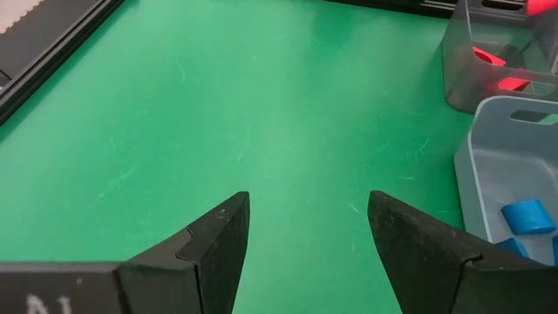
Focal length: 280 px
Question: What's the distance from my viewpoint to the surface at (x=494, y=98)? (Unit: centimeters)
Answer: around 29 cm

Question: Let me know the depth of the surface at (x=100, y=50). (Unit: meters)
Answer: around 0.43 m

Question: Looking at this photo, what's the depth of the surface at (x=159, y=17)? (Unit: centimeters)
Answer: around 48 cm

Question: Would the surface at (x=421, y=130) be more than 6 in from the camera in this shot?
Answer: yes

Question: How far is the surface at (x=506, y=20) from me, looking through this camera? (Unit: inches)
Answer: around 18 in

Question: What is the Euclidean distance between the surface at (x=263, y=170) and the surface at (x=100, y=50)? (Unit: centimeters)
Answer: around 33 cm

